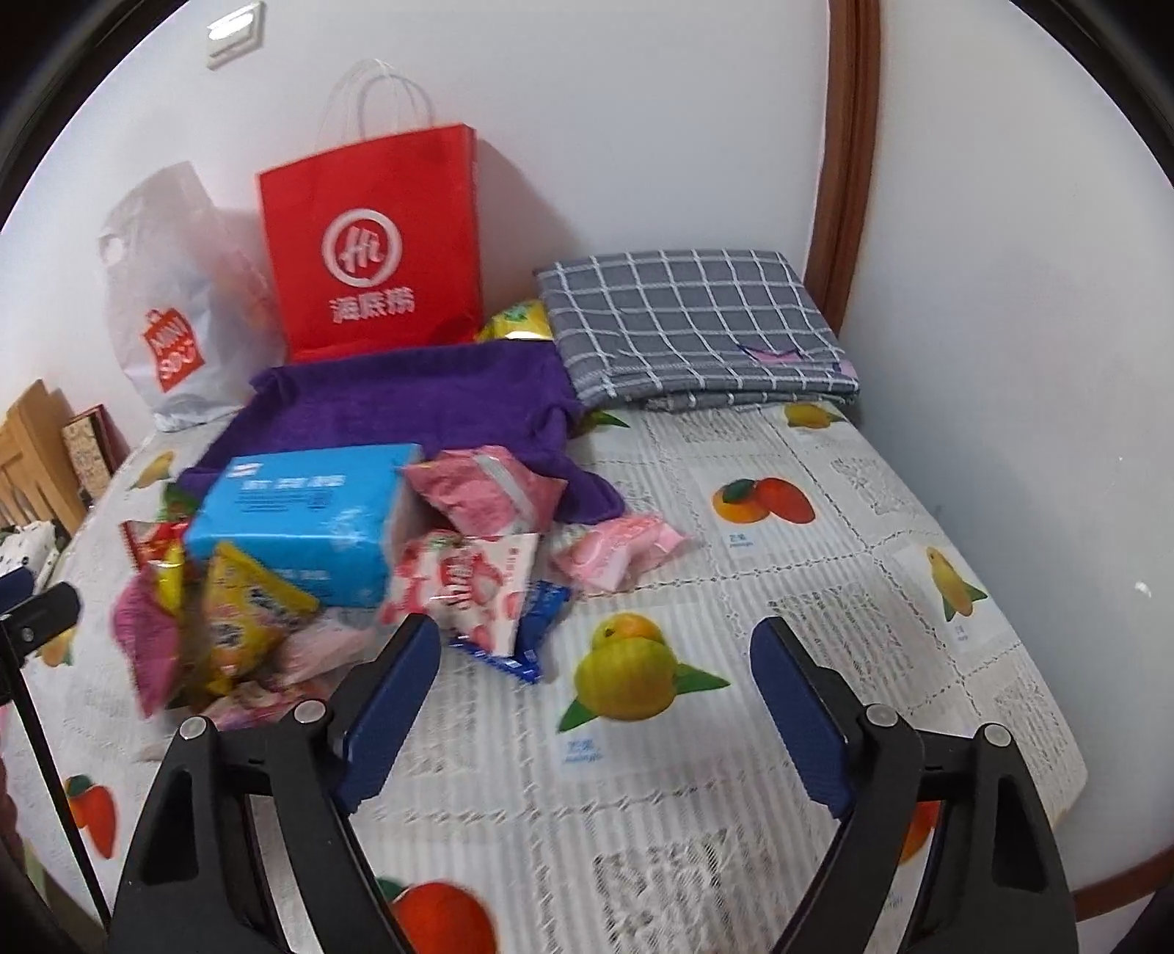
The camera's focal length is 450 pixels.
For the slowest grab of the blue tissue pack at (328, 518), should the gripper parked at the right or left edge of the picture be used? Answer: right
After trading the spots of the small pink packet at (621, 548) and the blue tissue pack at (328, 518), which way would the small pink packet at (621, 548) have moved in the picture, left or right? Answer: left
